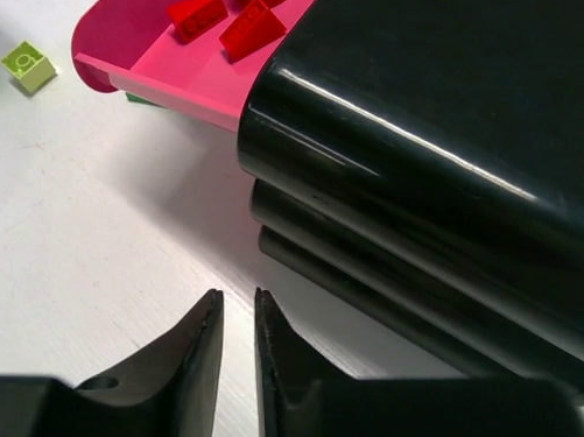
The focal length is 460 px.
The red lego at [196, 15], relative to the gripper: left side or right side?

Left

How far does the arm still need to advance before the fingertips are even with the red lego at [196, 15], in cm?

20.1 centimeters

